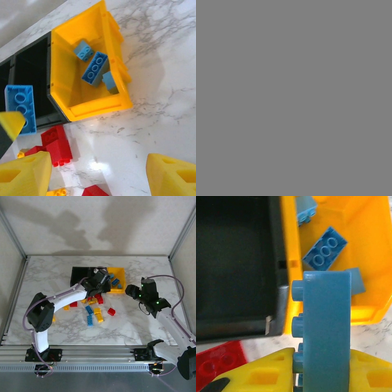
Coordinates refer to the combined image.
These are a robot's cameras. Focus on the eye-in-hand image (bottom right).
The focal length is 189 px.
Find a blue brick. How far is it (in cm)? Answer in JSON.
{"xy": [327, 331], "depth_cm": 7.4}
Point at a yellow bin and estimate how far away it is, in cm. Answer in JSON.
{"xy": [390, 274], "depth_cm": 20.1}
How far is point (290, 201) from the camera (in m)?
0.160
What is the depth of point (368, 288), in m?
0.235
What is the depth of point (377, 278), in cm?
21.9
